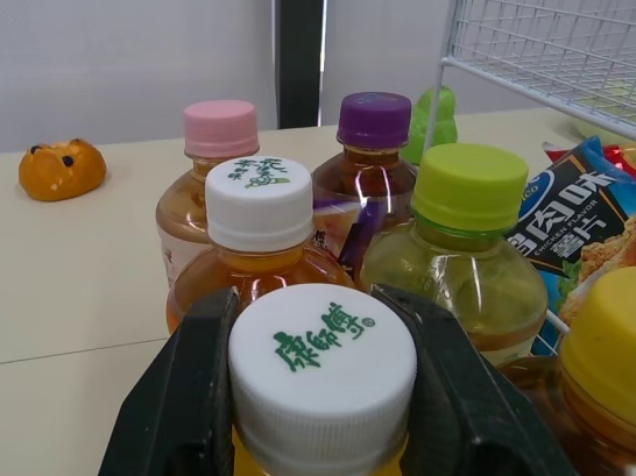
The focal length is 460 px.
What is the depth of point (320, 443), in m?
0.068
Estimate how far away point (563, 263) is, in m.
0.228
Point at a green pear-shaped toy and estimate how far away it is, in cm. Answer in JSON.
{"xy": [446, 134], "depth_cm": 49.6}
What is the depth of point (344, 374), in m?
0.071
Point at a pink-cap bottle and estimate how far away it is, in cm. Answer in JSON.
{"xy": [219, 127], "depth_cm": 17.3}
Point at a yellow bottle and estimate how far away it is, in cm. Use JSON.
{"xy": [581, 390], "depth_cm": 8.3}
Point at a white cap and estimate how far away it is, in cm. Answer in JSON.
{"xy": [323, 404], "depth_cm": 6.6}
